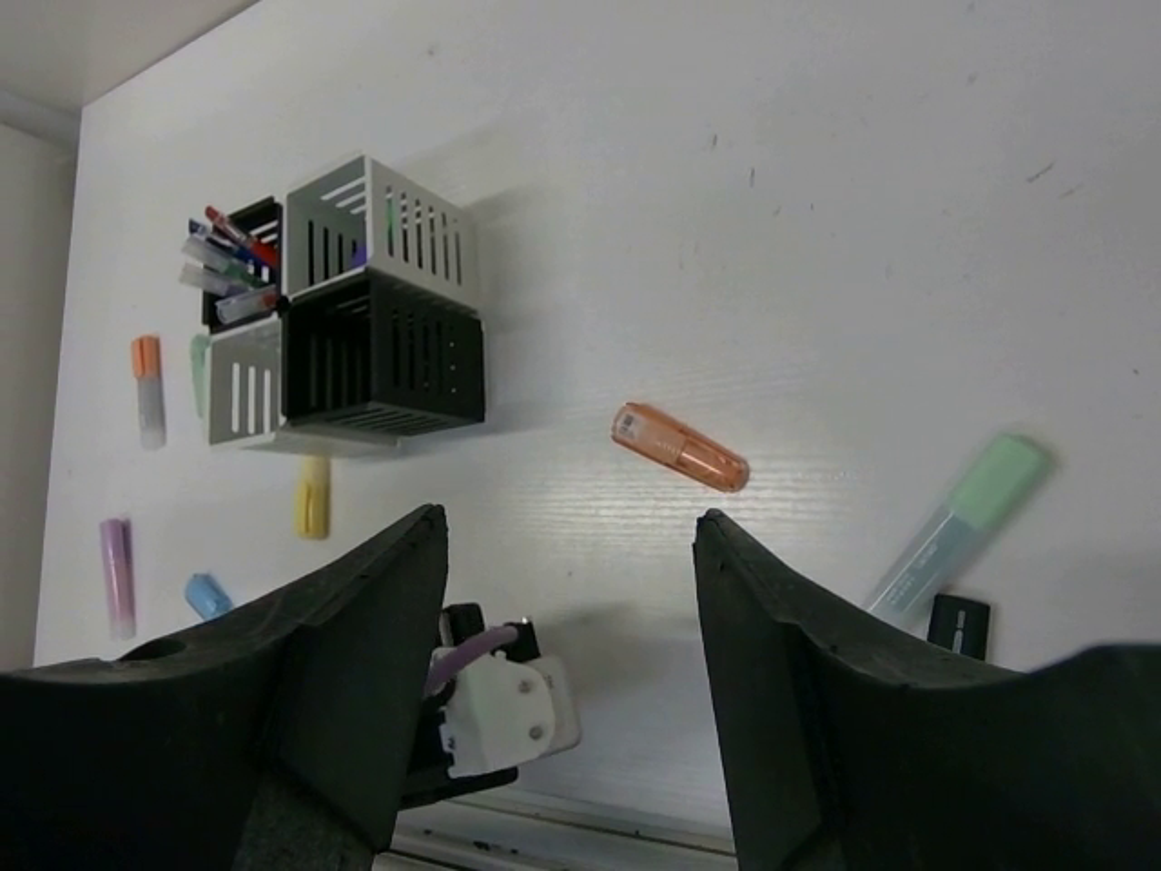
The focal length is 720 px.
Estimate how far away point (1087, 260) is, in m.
0.334
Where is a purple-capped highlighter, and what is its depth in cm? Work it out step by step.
Position in the image: (115, 530)
Endpoints: (114, 519), (122, 638)
Apparent span = √((122 - 114)² + (638 - 519)²) = 119 px
True span ≈ 11.8 cm
Distance = focal length · true span / apparent span = 720 · 11.8 / 119 = 71.4 cm
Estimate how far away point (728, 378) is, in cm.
41.6
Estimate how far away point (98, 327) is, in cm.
78.8
